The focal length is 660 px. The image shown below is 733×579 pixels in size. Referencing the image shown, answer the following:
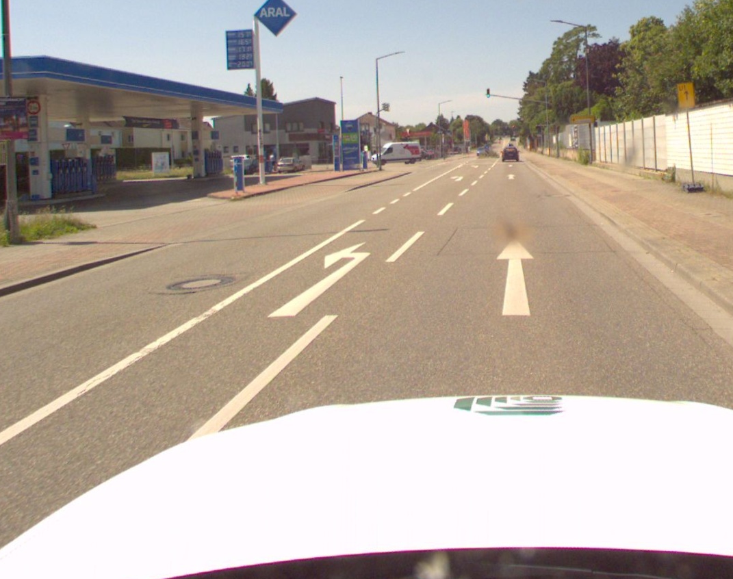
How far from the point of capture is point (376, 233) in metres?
12.3

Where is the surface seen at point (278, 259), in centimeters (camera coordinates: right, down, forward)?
(-120, -46, 1020)

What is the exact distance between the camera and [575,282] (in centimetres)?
706

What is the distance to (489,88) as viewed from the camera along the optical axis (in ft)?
202

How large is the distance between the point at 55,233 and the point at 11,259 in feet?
12.5

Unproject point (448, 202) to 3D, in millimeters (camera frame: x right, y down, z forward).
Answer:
(2285, -2286, 18009)

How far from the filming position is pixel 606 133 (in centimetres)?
3376

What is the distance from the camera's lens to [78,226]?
16950 mm

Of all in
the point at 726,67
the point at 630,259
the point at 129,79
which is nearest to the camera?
the point at 630,259

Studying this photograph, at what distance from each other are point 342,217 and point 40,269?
6899 mm

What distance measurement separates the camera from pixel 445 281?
7.60 m

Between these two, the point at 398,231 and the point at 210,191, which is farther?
the point at 210,191

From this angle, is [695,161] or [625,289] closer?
[625,289]

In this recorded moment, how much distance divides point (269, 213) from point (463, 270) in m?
12.3

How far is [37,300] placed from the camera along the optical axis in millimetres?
8856

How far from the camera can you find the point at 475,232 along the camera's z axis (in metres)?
11.7

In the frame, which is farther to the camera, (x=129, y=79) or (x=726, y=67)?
(x=129, y=79)

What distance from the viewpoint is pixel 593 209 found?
1440cm

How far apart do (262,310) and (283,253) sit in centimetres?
395

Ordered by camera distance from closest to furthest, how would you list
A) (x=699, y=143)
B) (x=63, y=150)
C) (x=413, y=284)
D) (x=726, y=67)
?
(x=413, y=284) < (x=726, y=67) < (x=699, y=143) < (x=63, y=150)

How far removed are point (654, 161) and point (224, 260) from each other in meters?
17.7

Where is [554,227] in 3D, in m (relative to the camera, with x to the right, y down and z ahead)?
(3.43, -1.05, 11.70)

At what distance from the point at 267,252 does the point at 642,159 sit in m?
19.3
